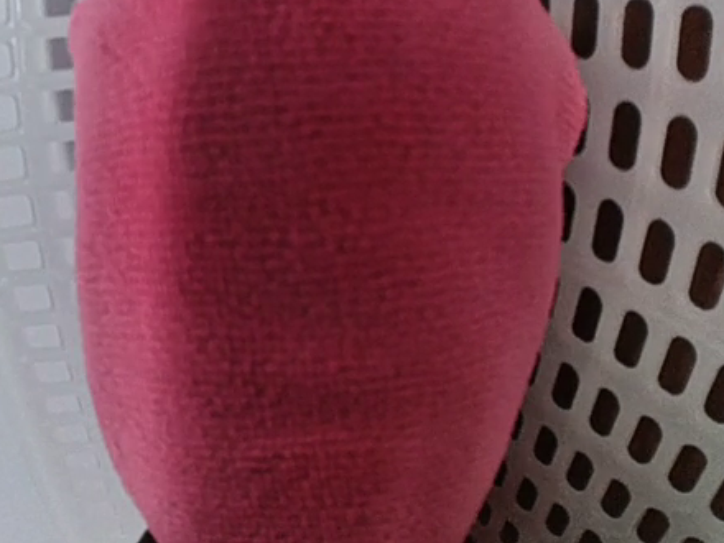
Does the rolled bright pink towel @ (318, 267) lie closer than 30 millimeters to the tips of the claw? no
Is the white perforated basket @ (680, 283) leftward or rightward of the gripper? For the white perforated basket @ (680, 283), it's right.
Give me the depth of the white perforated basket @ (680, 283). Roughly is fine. 67 millimeters.
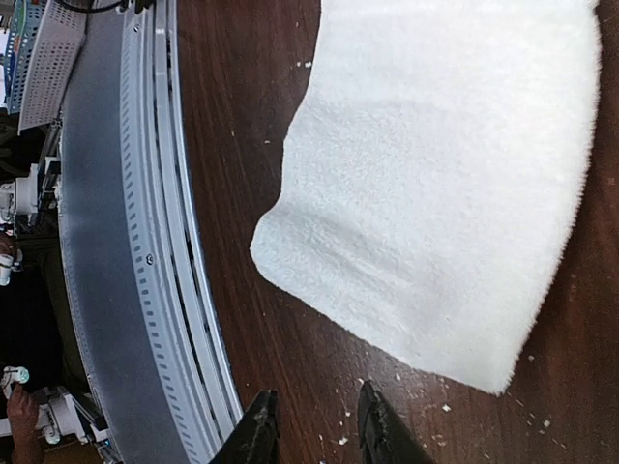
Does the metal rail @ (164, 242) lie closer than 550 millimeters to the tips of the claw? yes
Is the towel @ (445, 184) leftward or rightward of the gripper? For the towel @ (445, 184), it's right.
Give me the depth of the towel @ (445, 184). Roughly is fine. 130 millimeters.
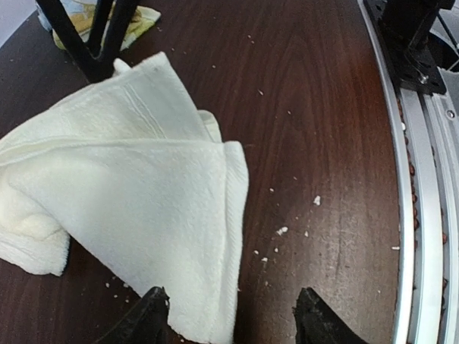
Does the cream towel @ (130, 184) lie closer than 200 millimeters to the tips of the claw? yes
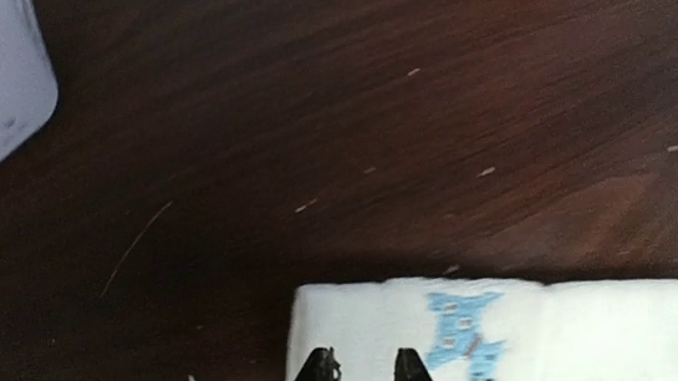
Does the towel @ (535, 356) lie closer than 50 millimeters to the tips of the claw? no
